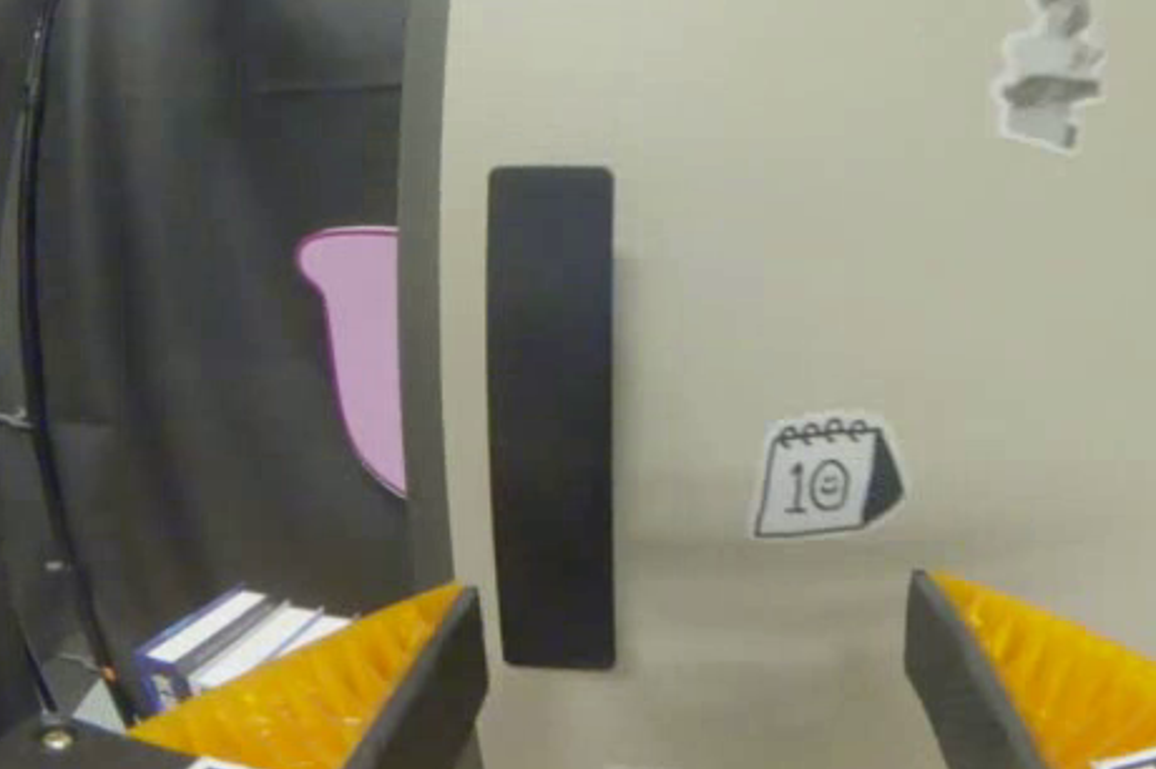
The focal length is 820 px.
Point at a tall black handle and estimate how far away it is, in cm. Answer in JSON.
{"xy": [551, 415], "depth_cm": 19.4}
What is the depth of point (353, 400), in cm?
63.3
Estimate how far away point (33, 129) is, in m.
0.60
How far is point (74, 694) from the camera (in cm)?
59.0
